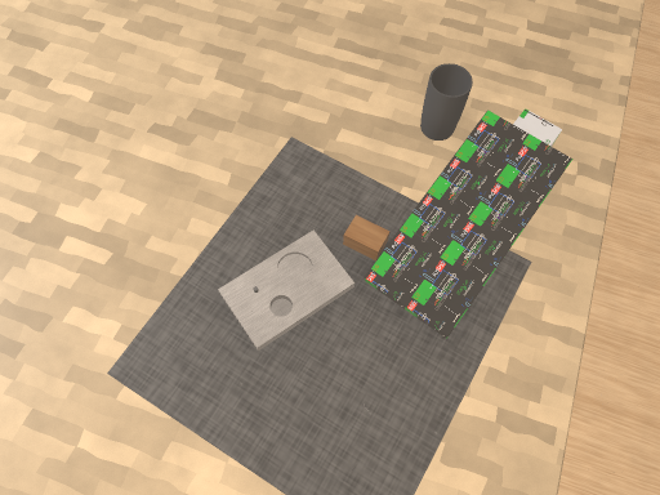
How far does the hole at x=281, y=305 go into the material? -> About 1.1 cm.
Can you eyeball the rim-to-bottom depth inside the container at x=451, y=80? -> About 7.8 cm.
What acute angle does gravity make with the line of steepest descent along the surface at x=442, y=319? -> About 77°.
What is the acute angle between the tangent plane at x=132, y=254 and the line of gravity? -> About 90°.
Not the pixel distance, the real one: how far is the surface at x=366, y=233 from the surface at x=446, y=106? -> About 16.8 cm.
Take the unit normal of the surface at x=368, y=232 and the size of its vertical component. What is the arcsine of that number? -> About 90°.
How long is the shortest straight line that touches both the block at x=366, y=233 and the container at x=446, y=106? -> About 14.7 cm.
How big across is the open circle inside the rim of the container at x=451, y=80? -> About 4.3 cm.
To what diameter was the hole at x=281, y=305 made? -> About 2.3 cm.
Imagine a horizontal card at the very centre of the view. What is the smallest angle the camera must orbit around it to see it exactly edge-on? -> About 65°.
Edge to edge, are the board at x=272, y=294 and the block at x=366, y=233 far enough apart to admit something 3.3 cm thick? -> No.
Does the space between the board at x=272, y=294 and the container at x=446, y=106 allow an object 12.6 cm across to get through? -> Yes.
